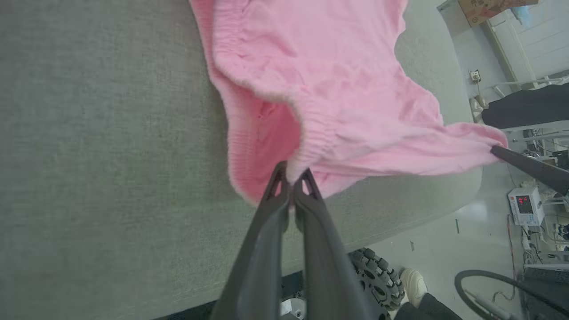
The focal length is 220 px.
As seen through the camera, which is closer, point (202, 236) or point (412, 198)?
point (202, 236)

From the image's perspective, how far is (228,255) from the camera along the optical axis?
155mm

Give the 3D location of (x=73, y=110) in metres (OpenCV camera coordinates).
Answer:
(-0.115, -0.022, 0.114)

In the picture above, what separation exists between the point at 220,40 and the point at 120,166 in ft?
0.356

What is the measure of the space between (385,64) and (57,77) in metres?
0.294

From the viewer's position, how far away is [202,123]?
0.151 metres

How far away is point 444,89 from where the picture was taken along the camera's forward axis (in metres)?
0.408

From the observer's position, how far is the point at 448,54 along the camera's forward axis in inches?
17.74

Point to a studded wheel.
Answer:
(378, 278)

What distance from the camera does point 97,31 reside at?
0.398ft

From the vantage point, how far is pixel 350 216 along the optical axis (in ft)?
0.758

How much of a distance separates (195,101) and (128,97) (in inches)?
1.52

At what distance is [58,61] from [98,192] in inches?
2.95

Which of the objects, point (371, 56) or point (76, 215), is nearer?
point (76, 215)

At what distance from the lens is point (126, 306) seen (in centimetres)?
12.1

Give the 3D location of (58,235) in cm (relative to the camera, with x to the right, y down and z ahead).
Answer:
(-11.9, 4.5, 10.8)

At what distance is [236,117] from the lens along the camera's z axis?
150 millimetres

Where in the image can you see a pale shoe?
(414, 282)
